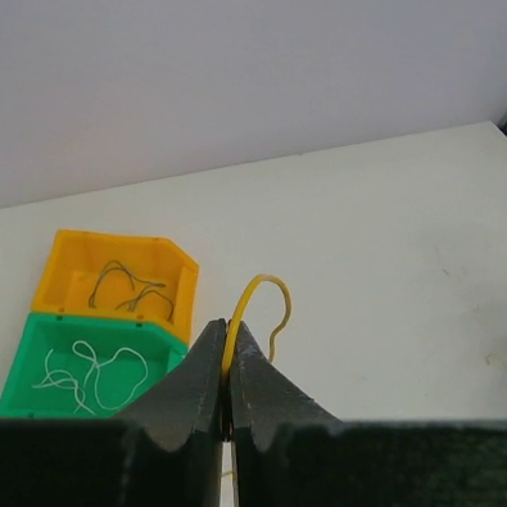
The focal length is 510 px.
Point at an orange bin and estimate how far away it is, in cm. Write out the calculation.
Position in the image: (98, 276)
Opposite edges: (46, 263), (194, 295)
Size in pixels = sqrt((194 - 46)^2 + (295 - 263)^2) = 151 px
Physical size ≈ 18.6 cm
Depth = focal length * physical size / size in pixels = 510 * 18.6 / 151 = 62.8 cm
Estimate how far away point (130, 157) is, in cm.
74.3
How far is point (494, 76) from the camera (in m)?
0.872
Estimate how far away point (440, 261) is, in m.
0.754
